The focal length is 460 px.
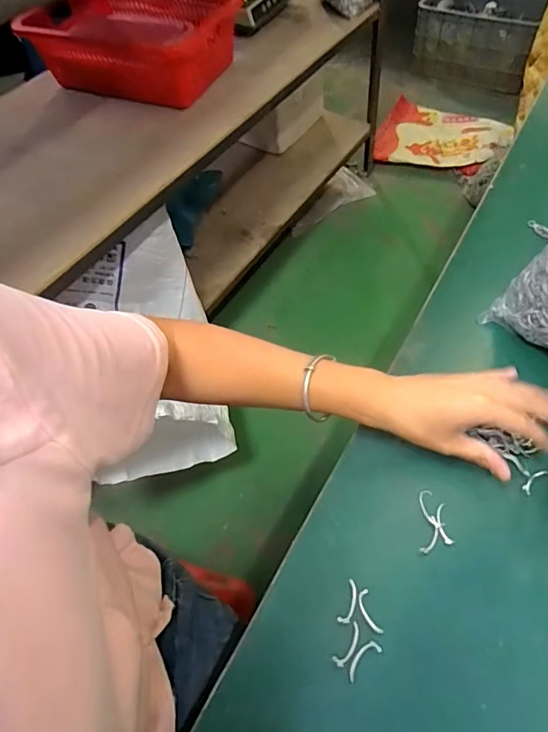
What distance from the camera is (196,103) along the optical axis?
97.9cm

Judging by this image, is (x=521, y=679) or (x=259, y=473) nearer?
(x=521, y=679)

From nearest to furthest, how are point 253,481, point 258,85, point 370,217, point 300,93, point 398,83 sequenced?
point 258,85 < point 253,481 < point 300,93 < point 370,217 < point 398,83

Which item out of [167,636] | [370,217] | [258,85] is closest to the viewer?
[167,636]

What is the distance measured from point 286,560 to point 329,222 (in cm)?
138.8

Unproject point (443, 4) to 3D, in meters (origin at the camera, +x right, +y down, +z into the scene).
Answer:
(0.767, -1.634, 1.848)

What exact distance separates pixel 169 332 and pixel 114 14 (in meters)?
1.163

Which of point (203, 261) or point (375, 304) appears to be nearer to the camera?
point (203, 261)

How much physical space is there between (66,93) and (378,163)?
1.100 metres

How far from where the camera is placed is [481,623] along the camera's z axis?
0.367m

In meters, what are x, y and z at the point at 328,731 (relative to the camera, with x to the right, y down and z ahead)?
(0.037, 0.239, 0.341)

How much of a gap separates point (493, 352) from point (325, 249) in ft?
3.789

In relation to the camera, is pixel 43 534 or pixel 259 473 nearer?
pixel 43 534

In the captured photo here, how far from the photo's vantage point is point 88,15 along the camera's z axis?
1065mm

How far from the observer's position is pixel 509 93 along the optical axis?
1.871 metres

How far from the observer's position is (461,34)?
5.795 feet

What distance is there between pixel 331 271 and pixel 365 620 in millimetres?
1256

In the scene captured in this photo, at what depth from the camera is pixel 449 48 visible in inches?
70.93

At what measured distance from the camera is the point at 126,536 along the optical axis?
0.492 meters

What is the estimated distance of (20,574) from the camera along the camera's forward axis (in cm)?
20.8

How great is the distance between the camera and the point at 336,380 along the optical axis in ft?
1.306

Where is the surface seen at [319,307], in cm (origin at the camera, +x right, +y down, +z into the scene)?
(14.8, -20.5, 147.4)

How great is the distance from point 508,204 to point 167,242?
720 mm
